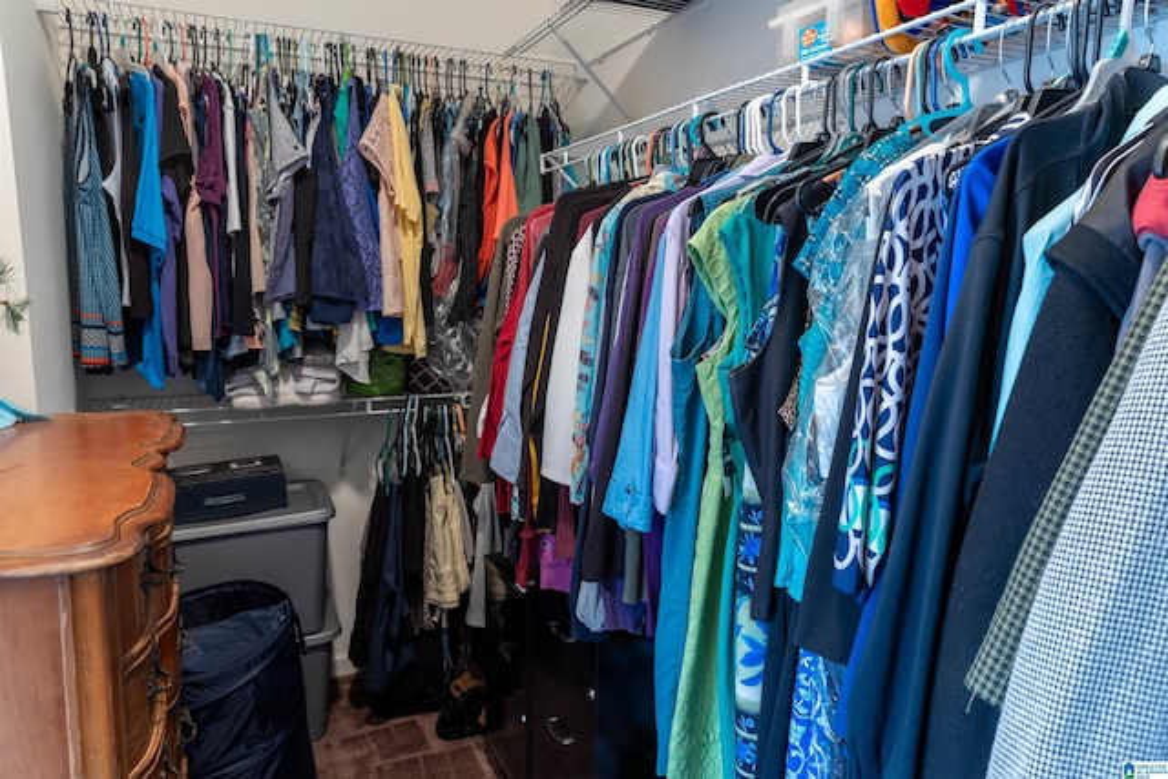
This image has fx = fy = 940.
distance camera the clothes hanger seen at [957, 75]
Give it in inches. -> approx. 76.2 inches
